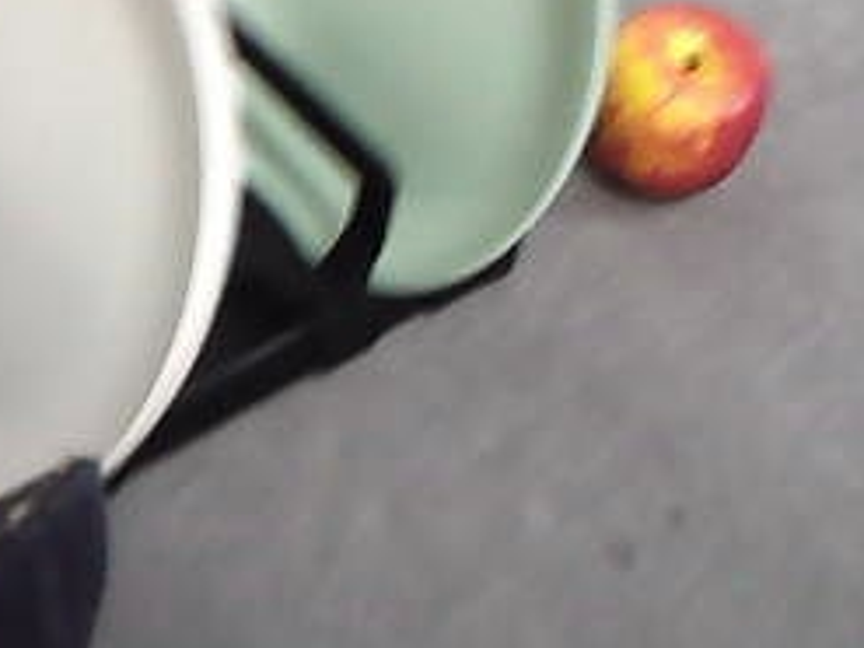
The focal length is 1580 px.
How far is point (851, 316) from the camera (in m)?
0.624
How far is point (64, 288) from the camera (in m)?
0.465
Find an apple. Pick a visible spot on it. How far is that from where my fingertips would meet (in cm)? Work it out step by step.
Where the fingertips would meet: at (657, 564), depth ≈ 12.3 cm
Apple: at (683, 92), depth ≈ 61.3 cm
Ahead = object depth − fingertip depth = 61.3 − 12.3 = 49.0 cm
Right of the fingertips ≈ 1.4 cm
Down from the fingertips ≈ -6.4 cm
Straight-line distance = √(ahead² + right² + down²) = √(49.0² + 1.4² + (-6.4)²) = 49.4 cm
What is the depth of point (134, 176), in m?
0.454
